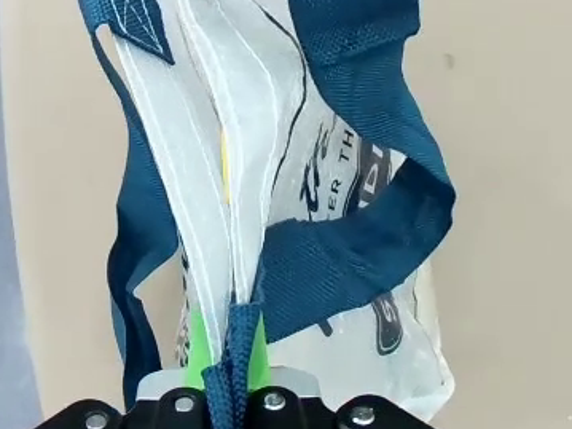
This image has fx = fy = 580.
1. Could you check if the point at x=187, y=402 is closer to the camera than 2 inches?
no
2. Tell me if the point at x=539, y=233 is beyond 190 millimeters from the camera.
yes
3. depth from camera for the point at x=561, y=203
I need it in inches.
16.2 inches
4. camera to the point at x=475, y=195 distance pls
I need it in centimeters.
41.7 centimeters
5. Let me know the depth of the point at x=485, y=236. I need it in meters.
0.414 meters
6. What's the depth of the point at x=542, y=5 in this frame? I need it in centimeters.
42.3 centimeters
